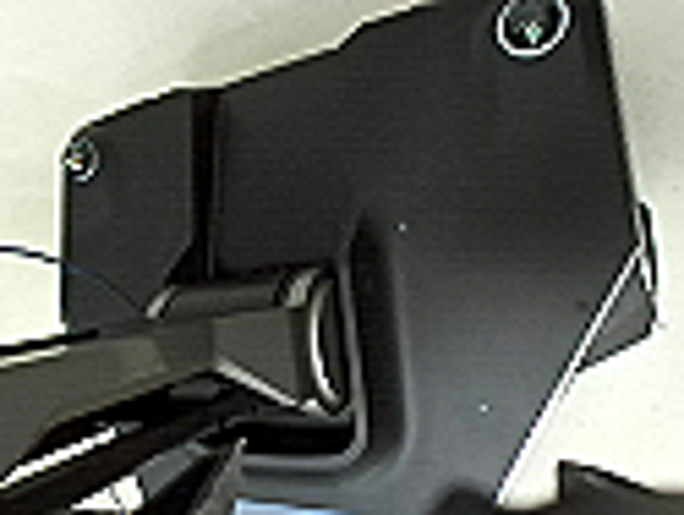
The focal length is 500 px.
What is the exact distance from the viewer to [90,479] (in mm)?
244

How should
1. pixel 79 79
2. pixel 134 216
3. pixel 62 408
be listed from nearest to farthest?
pixel 62 408
pixel 134 216
pixel 79 79

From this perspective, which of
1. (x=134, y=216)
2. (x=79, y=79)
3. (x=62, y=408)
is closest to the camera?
(x=62, y=408)

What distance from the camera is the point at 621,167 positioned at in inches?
15.30

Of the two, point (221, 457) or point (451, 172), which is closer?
point (221, 457)

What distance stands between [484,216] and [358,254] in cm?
11.1

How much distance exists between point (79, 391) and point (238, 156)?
1.311ft

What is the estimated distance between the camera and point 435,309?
1.384 ft

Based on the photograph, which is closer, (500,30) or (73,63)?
(500,30)

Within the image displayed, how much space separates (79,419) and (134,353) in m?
0.070

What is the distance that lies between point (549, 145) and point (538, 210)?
5.4 cm

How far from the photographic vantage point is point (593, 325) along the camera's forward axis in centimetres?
38.1

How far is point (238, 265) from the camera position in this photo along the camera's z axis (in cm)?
55.1

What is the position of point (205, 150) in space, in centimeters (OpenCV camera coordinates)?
(-16.1, -12.6, 57.5)

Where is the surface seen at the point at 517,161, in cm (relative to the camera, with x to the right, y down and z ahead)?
(14.4, -7.9, 41.5)

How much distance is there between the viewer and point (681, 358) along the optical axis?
24.26 inches

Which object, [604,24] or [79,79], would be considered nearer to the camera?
[604,24]

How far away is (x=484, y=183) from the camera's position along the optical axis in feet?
1.383

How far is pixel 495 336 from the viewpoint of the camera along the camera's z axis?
40.5cm

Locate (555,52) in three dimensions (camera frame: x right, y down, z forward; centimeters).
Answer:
(17.3, -16.7, 40.8)

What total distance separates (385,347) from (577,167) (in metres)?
0.213

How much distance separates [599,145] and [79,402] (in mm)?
396

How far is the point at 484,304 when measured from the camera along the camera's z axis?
41.1 centimetres
